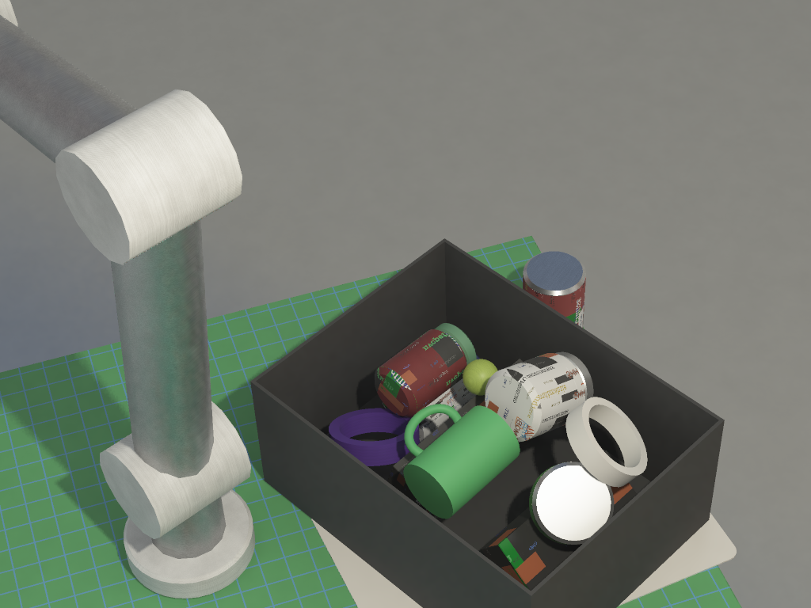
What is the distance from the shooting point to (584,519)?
180.3cm

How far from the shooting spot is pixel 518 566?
71.41 inches

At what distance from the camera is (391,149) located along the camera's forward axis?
11.699 ft

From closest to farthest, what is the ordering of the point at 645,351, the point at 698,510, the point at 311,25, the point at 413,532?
the point at 413,532
the point at 698,510
the point at 645,351
the point at 311,25

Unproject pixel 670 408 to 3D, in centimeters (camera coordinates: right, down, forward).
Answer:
(28.2, 11.2, 186.9)

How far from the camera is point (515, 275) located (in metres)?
2.215

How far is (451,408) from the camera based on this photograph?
1.872 metres

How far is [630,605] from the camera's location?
1866 millimetres

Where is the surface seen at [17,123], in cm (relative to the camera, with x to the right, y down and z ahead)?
(-35.8, -16.6, 161.8)

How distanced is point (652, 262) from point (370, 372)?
4.541 feet

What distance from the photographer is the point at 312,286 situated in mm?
3298

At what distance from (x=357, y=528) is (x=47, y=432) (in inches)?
16.49

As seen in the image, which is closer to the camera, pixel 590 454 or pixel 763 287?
pixel 590 454

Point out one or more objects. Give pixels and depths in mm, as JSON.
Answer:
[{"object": "ball", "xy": [477, 375], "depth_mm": 1902}]

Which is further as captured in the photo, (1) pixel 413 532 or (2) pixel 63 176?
(1) pixel 413 532

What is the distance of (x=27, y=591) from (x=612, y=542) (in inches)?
25.08

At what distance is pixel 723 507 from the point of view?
2.911 meters

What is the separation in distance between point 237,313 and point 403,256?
1188 millimetres
